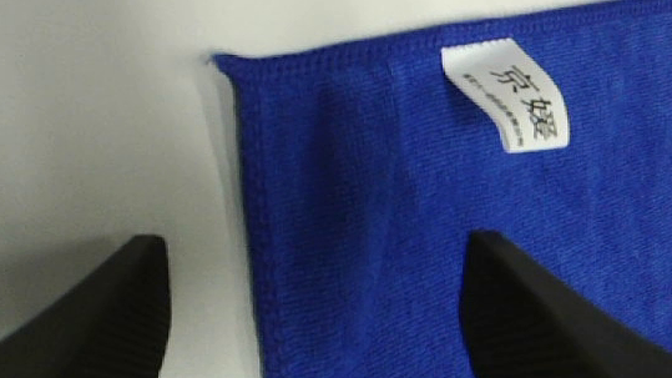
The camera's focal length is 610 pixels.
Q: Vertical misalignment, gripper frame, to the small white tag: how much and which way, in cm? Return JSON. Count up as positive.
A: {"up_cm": 2.6}
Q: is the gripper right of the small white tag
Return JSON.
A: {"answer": false}
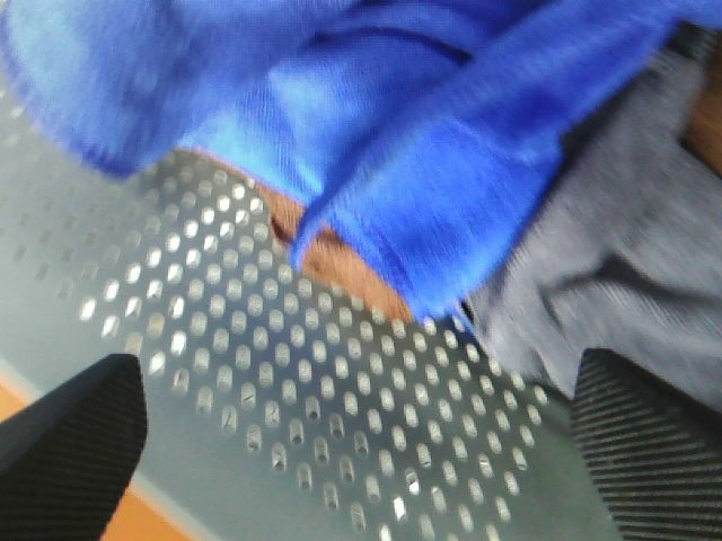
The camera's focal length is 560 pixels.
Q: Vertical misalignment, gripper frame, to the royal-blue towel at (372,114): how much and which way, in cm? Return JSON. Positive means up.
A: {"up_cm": 5.0}
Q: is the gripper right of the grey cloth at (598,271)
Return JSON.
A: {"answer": false}
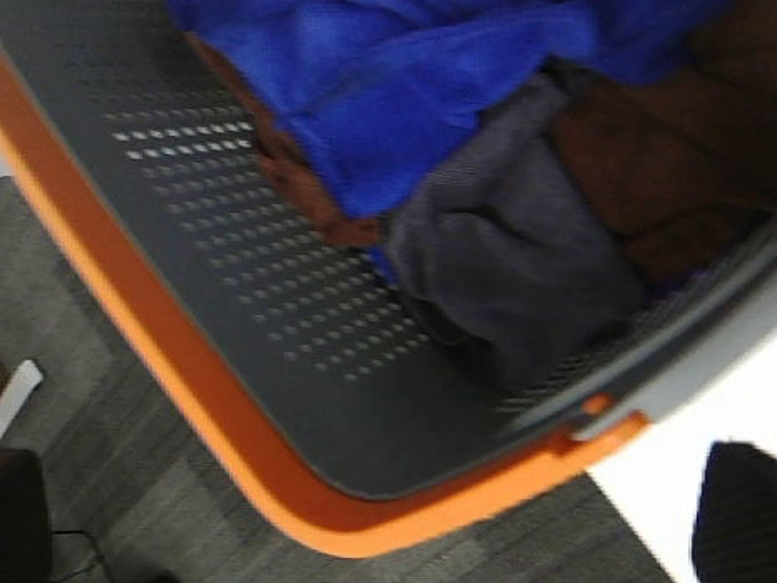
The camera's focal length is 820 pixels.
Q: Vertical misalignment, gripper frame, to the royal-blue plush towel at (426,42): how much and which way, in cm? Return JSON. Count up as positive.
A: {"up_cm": 4.6}
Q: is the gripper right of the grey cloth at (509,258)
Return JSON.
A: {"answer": false}
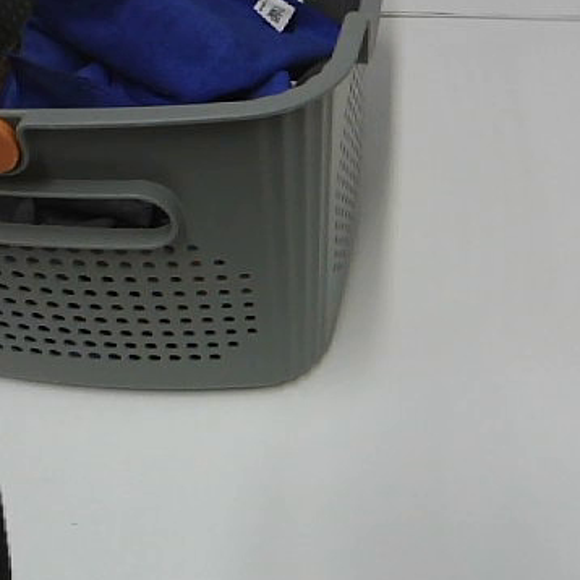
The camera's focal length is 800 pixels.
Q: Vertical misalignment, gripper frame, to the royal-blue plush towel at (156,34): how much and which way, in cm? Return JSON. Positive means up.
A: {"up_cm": 6.1}
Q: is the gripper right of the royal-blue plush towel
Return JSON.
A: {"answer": true}
